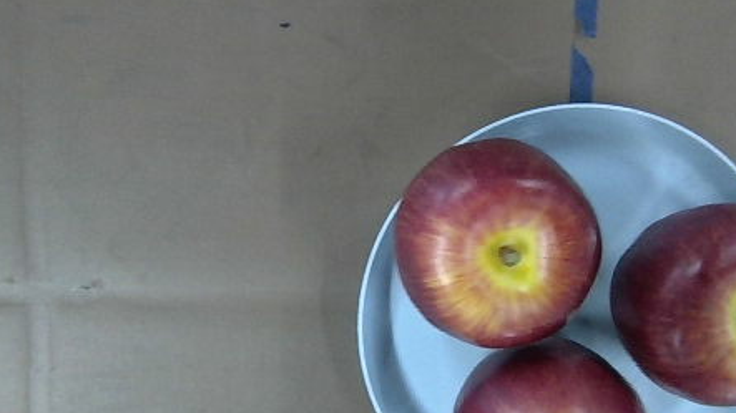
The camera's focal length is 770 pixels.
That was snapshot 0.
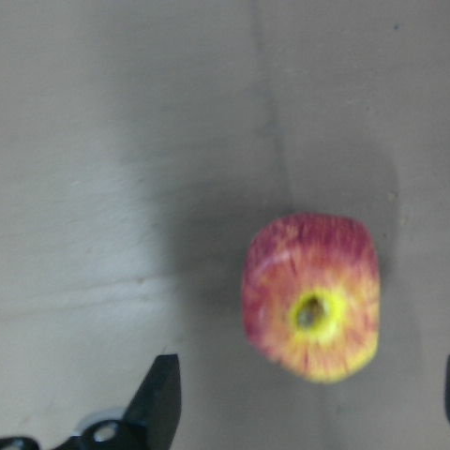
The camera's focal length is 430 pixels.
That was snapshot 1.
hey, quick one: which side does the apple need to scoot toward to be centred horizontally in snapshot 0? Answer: left
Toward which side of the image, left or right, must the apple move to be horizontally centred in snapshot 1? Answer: left
